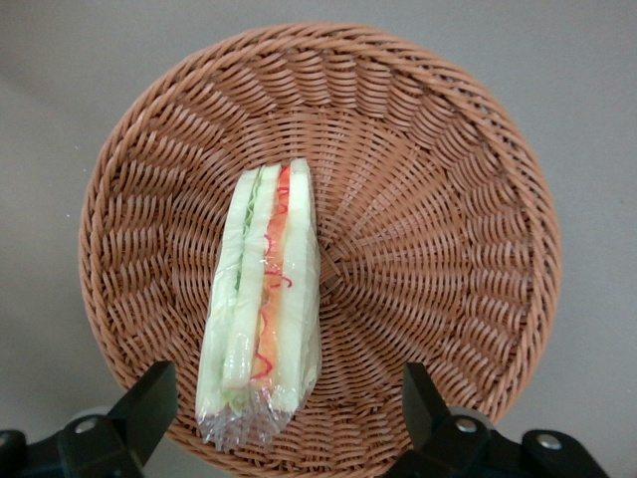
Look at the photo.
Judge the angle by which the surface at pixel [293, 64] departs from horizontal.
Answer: roughly 62 deg
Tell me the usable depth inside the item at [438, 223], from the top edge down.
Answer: roughly 0.046 m
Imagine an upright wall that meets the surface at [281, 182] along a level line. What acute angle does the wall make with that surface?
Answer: roughly 43 deg
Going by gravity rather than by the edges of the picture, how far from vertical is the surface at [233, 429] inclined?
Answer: roughly 72 deg
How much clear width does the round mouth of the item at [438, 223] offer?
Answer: roughly 0.269 m
